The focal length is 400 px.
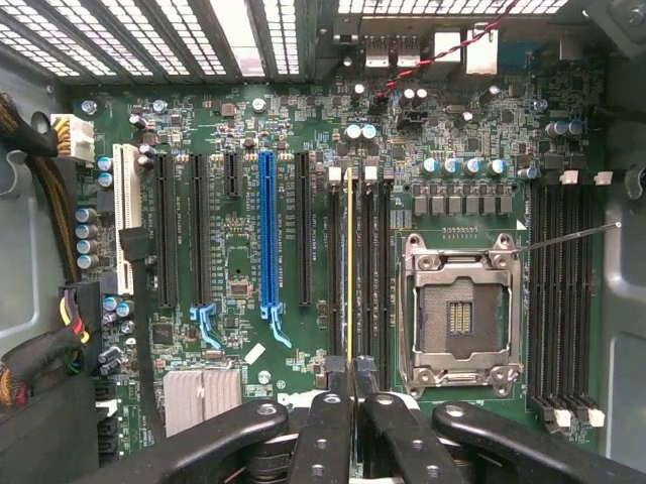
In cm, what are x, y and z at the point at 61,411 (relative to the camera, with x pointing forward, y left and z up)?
(19.2, 12.7, -8.0)

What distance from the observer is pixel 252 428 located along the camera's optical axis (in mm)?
91

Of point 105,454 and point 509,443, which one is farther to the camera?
point 105,454

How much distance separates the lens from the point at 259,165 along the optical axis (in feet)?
0.76

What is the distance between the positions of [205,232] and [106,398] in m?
0.12

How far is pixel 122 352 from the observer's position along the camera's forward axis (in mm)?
243

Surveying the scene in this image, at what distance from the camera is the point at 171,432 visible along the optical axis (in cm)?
23.6

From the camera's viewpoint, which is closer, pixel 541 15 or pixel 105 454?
pixel 541 15

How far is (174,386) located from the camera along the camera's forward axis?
233 mm

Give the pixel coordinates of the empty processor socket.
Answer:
(458, 309)

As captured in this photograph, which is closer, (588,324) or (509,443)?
(509,443)

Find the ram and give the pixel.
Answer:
[349, 262]

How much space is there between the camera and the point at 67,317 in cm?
20.6

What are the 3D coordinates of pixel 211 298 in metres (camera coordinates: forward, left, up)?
(0.242, 0.067, -0.032)

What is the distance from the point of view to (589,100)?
0.24 meters

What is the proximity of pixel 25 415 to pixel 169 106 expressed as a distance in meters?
0.17

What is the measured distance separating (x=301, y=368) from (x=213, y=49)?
184 mm

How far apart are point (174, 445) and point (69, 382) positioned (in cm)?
15.5

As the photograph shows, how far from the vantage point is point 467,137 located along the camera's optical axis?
242mm
